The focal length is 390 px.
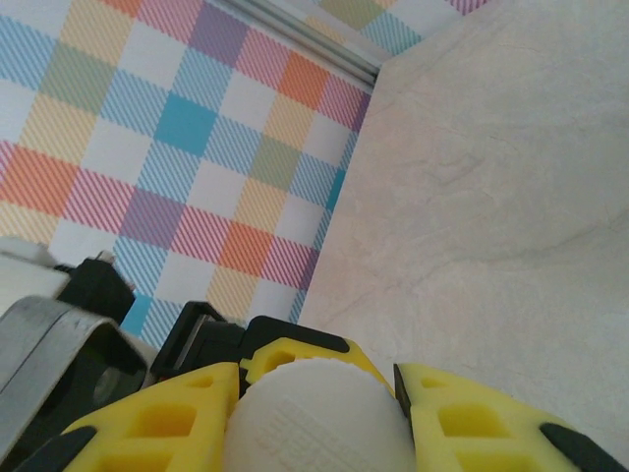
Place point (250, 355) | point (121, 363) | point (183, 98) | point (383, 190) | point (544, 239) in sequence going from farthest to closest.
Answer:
point (183, 98) > point (383, 190) > point (544, 239) > point (250, 355) > point (121, 363)

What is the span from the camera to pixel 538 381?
306mm

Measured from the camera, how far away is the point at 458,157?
472 millimetres

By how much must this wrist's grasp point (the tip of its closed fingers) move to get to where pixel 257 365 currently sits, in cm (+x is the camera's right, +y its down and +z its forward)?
(-2.0, 1.0, 4.2)

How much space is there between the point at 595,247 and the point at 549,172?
87 mm

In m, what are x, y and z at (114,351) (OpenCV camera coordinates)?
(-0.052, 0.030, 0.102)

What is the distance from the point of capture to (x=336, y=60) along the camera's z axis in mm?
768

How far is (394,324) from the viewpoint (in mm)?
477

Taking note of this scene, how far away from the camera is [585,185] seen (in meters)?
0.323

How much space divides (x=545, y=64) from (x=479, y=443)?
1.504 ft

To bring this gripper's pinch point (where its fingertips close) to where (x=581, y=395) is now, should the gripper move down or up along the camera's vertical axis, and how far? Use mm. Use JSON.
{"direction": "down", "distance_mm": 79}

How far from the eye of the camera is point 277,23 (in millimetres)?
711

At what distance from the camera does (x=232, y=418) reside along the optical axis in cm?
7.2

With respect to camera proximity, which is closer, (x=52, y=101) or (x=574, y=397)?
(x=574, y=397)

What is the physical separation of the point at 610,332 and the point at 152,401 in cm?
31.9

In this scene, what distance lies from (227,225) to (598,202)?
1.857 ft

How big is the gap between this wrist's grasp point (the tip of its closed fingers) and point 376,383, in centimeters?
2.1

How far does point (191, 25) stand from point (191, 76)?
88 mm

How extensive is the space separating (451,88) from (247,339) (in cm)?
50.4

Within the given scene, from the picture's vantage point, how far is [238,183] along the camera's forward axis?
0.725 metres

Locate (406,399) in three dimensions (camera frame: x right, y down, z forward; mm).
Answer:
(18, 30, 71)

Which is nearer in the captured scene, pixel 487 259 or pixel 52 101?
pixel 487 259

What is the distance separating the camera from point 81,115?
24.24 inches

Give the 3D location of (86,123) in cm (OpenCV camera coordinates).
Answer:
(-36.1, -18.4, 62.0)

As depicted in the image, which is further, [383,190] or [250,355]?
[383,190]

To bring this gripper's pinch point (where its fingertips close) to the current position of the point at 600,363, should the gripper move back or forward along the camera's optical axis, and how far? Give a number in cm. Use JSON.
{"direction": "forward", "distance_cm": 18.0}

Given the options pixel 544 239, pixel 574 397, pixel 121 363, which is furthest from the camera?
pixel 544 239
